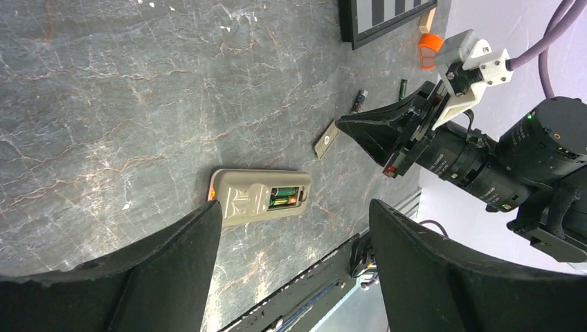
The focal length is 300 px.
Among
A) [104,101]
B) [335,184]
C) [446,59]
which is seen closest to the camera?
[104,101]

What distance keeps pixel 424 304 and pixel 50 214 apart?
19.7 cm

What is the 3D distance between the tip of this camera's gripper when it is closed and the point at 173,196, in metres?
0.123

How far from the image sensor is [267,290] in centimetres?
35.6

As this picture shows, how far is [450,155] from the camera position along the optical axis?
298 mm

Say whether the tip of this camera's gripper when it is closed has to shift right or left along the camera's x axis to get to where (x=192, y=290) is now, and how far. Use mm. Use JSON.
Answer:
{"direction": "left", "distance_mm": 36}

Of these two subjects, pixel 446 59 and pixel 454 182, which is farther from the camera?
pixel 454 182

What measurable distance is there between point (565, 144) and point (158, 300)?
283 millimetres

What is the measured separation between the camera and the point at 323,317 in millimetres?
494

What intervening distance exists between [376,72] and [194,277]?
0.425 metres

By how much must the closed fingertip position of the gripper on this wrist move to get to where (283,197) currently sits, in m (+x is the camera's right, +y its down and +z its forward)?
(-0.013, 0.013, 0.158)

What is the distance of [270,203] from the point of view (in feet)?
0.949

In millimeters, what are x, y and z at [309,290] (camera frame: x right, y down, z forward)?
(17, 181, 438)

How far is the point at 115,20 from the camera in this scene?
173 mm

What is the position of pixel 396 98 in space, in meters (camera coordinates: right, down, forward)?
(0.178, -0.124, 0.542)

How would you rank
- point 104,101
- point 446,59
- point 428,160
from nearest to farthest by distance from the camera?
point 104,101, point 446,59, point 428,160

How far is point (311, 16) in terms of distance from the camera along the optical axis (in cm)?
30.8

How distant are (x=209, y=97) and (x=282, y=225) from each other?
0.580ft

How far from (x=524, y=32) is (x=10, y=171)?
2.810 ft

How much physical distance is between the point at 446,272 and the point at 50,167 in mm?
198

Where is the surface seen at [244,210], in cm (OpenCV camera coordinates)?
(-4.7, 3.8, 26.1)

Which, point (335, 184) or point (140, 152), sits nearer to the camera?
point (140, 152)

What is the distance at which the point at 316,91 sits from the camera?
345mm

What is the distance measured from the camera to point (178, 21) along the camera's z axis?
0.662ft

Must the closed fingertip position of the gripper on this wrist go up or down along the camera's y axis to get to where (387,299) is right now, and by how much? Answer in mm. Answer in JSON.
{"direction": "down", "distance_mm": 33}

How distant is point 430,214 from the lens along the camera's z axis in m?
0.838

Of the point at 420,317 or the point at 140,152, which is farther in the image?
the point at 140,152
